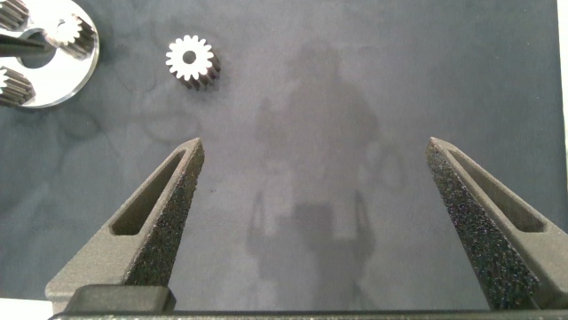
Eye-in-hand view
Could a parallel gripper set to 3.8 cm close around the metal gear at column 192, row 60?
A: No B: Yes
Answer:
A: No
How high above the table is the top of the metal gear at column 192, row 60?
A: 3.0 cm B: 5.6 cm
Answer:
A: 3.0 cm
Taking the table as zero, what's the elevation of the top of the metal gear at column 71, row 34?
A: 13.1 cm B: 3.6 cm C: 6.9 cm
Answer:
B: 3.6 cm
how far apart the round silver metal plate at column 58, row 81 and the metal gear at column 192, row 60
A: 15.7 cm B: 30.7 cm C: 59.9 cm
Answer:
A: 15.7 cm
